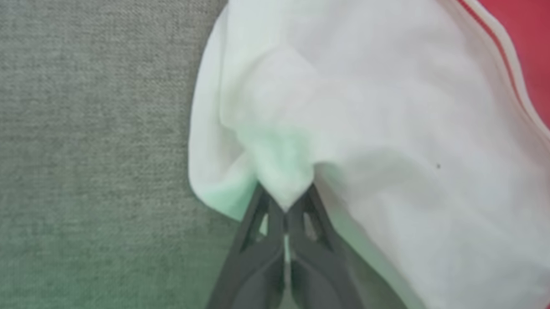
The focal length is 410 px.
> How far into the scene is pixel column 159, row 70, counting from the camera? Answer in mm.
Approx. 112 mm
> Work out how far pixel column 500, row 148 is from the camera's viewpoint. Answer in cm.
Approx. 12.4 cm
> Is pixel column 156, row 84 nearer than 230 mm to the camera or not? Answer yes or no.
Yes
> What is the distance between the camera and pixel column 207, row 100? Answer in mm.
Approx. 108 mm
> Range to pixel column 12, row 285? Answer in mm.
Approx. 96 mm
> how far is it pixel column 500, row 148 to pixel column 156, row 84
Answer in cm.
Approx. 10.4 cm
